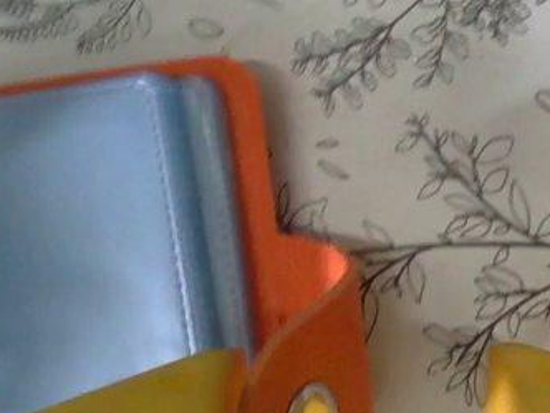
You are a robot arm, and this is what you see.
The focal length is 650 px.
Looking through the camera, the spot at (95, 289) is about 0.12m away.
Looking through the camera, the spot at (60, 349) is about 0.12m away.
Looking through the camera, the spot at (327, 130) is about 0.11m away.
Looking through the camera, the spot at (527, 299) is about 0.10m away.
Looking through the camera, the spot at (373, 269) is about 0.11m away.
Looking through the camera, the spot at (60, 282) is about 0.12m away.
